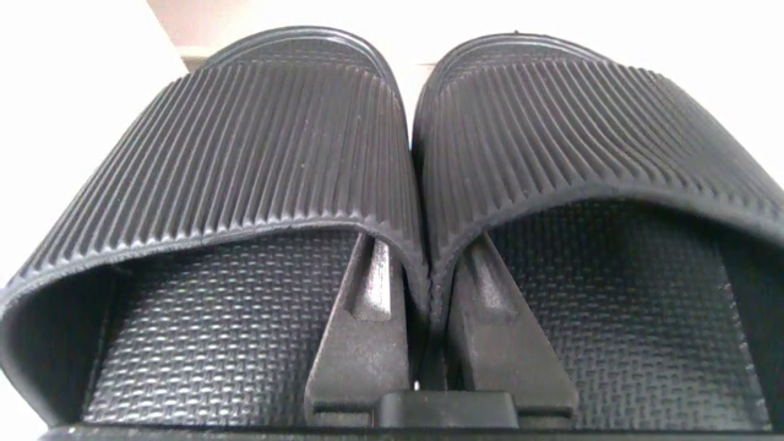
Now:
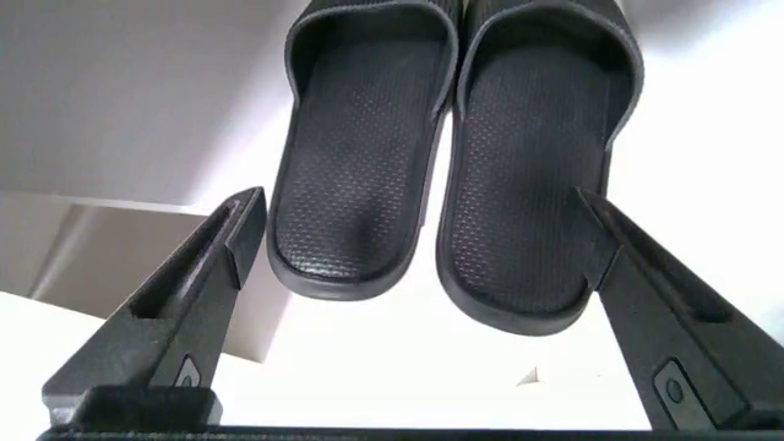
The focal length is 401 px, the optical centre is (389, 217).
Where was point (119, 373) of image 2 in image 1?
on the gripper
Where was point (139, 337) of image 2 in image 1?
on the gripper
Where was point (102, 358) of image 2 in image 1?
on the gripper
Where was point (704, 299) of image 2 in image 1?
on the gripper
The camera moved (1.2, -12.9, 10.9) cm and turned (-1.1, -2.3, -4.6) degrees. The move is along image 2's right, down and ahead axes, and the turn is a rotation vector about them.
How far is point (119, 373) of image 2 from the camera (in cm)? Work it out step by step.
Same point in image 1: it moves with the camera, so can't triangulate
Depth ≈ 6.5 cm
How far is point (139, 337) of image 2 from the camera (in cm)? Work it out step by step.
Same point in image 1: it moves with the camera, so can't triangulate
Depth ≈ 7.1 cm
